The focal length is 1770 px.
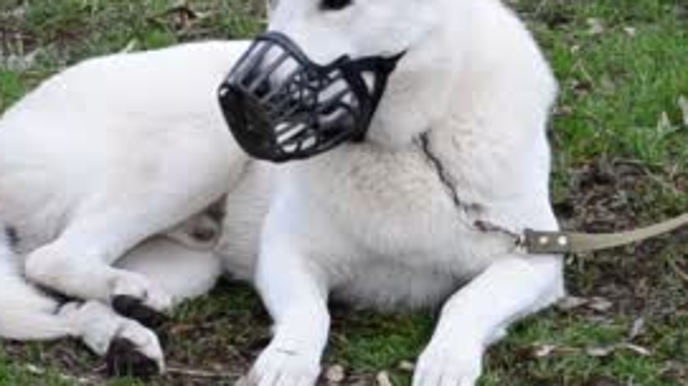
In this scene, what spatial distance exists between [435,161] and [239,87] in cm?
72

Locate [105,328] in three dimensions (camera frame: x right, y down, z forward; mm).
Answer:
(-610, 347, 4624)

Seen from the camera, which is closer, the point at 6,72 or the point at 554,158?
the point at 554,158

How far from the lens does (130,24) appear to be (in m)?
7.16

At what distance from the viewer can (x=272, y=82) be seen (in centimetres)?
412

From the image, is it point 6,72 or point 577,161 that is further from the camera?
point 6,72

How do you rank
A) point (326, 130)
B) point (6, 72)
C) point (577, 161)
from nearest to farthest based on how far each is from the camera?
point (326, 130), point (577, 161), point (6, 72)

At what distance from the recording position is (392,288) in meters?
4.76

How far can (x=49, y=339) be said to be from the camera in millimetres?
4680

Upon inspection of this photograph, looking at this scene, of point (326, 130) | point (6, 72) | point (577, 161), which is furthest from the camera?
point (6, 72)

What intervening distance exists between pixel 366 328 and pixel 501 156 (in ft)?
1.91

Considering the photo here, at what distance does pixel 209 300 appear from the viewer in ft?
16.4

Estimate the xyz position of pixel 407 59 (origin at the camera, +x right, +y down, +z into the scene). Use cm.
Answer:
(16, -34, 445)

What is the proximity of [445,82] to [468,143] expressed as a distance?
7.1 inches

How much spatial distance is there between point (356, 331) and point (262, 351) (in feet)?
0.97

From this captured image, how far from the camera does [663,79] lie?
604cm

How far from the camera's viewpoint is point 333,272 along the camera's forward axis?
4.73 m

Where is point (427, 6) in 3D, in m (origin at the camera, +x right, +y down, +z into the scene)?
(0.21, -0.47, 4.43)

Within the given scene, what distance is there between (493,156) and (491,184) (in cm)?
7

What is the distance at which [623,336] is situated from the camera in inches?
180

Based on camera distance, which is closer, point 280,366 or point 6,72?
point 280,366

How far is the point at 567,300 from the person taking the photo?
476cm

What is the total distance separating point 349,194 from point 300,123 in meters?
0.50
